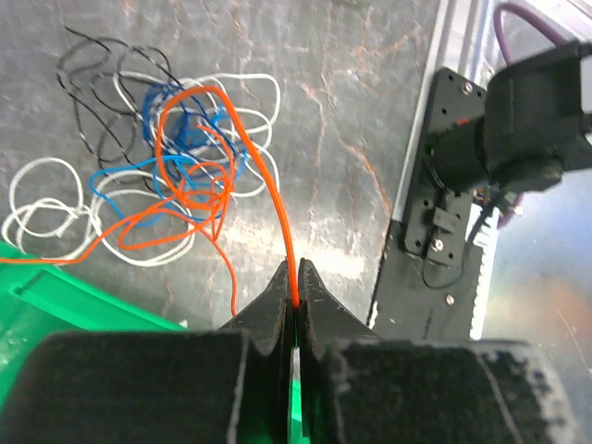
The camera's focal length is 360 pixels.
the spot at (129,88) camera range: 27.0cm
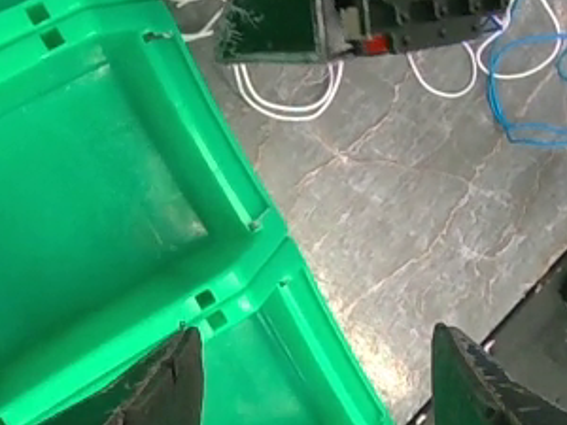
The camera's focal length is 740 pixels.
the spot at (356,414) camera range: 35.3cm
